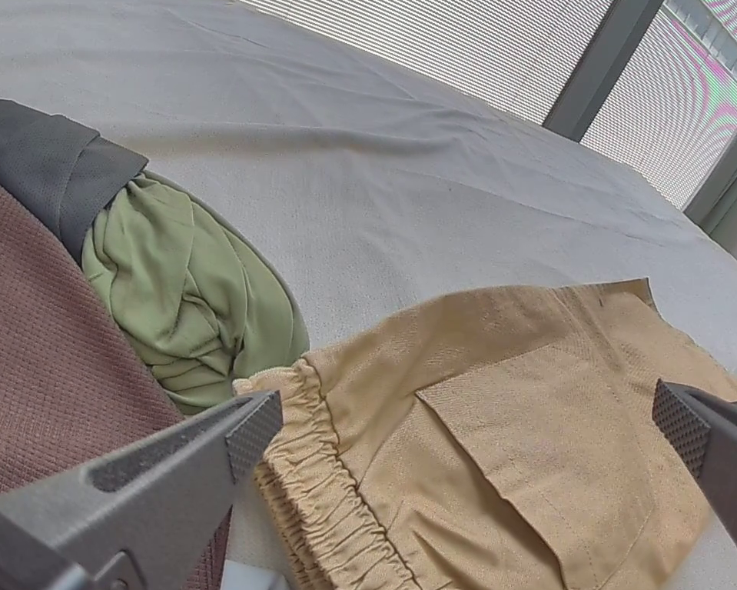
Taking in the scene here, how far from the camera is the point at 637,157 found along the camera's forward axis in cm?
135.0

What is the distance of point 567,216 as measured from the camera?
56.0cm

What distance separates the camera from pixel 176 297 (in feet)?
0.616

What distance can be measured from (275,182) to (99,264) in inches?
7.39

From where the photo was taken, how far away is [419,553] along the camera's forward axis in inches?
5.37

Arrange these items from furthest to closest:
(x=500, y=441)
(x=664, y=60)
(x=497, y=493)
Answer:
(x=664, y=60), (x=500, y=441), (x=497, y=493)

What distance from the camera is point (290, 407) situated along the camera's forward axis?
0.505 feet

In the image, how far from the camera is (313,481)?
14.4 centimetres

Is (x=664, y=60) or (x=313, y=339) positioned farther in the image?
(x=664, y=60)

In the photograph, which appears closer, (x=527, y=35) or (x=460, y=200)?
(x=460, y=200)

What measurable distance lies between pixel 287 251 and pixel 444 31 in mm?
1083

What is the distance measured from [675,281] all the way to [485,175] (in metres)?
0.374

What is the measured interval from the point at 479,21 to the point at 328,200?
105.6 centimetres

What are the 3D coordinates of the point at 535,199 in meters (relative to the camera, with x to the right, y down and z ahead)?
(0.253, -0.140, 0.559)

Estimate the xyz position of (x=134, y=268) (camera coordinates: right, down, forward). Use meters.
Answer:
(-0.112, -0.008, 0.184)

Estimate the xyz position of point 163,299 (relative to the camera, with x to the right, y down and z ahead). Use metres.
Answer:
(-0.096, 0.005, 0.186)

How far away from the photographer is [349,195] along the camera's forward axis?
37.0 centimetres

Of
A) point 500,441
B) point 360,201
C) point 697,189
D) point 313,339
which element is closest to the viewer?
point 500,441

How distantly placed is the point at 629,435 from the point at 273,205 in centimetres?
30.5

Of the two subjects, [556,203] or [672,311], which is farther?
[556,203]

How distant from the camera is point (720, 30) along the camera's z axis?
0.943 metres

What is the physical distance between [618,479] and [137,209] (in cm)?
29.8

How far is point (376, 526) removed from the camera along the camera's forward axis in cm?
13.9
